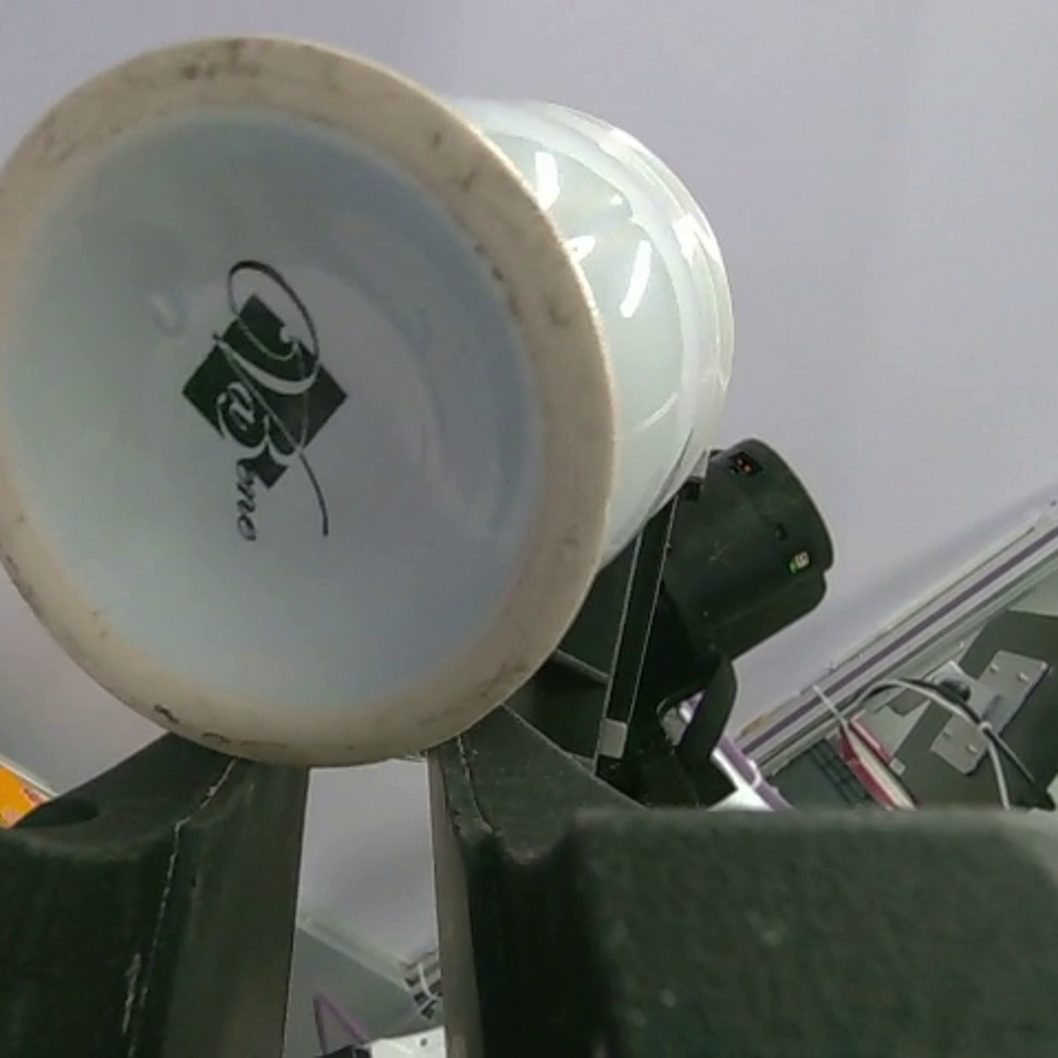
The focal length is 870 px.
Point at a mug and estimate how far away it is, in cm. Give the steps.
Location: (338, 358)
Edges: (231, 753), (407, 79)
Apparent size = √((407 − 231)² + (753 − 79)²) = 697 px
True size ≈ 6.6 cm
Depth = focal length × true size ÷ apparent size = 870 × 6.6 ÷ 697 = 8.2 cm
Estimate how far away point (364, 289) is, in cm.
7.7
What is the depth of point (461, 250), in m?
0.071
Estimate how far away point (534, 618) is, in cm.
8.0
